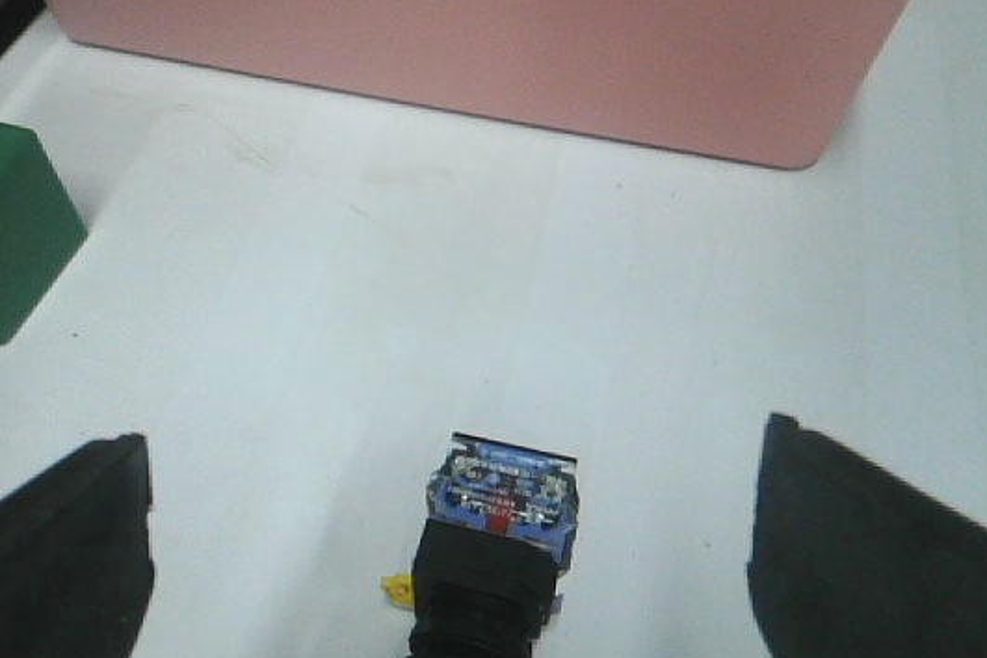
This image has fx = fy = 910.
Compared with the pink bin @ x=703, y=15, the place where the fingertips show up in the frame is lower.
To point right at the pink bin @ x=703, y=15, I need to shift 0.079 m right and 0.051 m up.
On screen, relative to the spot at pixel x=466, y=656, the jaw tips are higher.
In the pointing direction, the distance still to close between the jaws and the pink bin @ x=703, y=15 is 0.185 m.
